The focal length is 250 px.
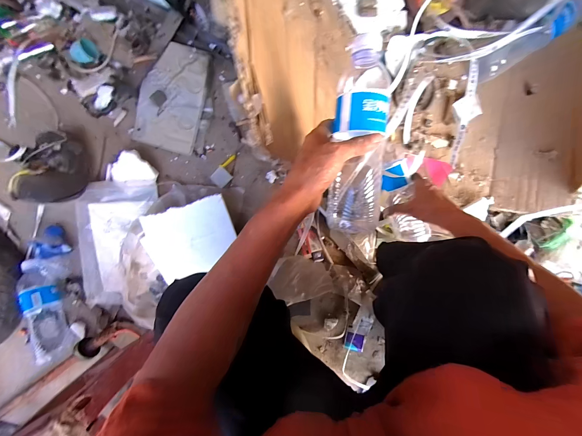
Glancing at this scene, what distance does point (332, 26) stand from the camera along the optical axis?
0.43 meters

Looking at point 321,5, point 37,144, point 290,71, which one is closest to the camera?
point 290,71

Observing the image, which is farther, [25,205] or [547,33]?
[25,205]

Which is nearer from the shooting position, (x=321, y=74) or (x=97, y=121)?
(x=321, y=74)

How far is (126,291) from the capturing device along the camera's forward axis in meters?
0.55

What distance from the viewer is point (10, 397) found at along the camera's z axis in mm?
634

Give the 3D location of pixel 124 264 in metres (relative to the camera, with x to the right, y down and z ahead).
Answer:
(-0.364, 0.103, 0.551)

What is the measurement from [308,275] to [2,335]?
0.71 meters

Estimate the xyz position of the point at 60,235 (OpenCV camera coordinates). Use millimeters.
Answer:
(-534, 41, 583)

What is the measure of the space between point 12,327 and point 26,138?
43.4 cm

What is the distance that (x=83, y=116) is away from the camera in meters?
0.54

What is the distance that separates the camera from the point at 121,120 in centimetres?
56.8

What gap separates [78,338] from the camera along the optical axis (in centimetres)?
61.4

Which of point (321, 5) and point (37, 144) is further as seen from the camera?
point (37, 144)

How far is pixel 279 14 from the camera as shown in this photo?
0.36 meters

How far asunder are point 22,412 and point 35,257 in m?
0.43

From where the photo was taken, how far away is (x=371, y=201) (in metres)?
0.31

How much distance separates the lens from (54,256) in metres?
0.57

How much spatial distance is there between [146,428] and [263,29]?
0.43 m

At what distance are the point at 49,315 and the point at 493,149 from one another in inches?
41.21

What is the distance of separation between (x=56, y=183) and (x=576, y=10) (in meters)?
1.01

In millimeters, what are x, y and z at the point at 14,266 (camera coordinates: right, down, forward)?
(-601, 104, 546)

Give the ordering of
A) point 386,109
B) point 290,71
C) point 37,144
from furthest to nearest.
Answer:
1. point 37,144
2. point 290,71
3. point 386,109
